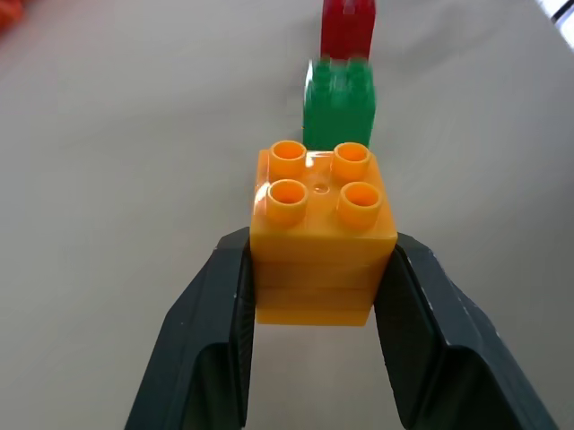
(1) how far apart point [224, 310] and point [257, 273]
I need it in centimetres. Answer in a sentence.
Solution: distance from point [224, 310] to point [257, 273] is roughly 2.3cm
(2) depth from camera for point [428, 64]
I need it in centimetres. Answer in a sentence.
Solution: Point [428, 64] lies at roughly 24.5cm from the camera.
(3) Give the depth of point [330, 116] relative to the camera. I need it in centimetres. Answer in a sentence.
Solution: From the viewpoint of this photo, point [330, 116] is 16.9cm away.
